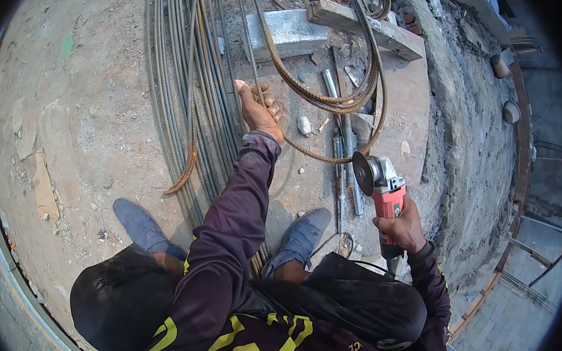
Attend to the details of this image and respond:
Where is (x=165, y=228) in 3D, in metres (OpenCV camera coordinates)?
(-0.325, 0.146, 0.489)

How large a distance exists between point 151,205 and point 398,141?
0.75 m

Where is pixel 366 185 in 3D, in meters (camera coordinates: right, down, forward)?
(0.155, 0.017, 0.345)

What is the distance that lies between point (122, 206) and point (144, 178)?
102 mm

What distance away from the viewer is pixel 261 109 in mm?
342

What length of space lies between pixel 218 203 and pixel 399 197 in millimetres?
323

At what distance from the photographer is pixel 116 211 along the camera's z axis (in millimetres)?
407

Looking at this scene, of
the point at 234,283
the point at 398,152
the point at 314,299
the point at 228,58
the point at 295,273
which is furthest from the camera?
the point at 398,152

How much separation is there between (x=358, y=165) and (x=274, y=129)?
0.17m

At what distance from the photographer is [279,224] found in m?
0.59

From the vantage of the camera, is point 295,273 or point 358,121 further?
point 358,121

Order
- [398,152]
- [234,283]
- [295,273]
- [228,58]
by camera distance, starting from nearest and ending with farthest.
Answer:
1. [234,283]
2. [228,58]
3. [295,273]
4. [398,152]

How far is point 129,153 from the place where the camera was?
43.0 centimetres

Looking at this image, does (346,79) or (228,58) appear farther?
(346,79)

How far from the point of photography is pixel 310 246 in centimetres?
57.2

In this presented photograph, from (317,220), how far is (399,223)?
27.6cm

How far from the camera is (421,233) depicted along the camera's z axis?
310 mm

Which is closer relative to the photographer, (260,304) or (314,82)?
(260,304)

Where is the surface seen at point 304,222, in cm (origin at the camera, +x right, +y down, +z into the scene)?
(6.9, 13.4, 57.3)

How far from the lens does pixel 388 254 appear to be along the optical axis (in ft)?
1.23

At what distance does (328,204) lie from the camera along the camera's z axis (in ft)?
2.06

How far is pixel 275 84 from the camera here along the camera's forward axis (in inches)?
19.76

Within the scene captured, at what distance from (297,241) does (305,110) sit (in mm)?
368
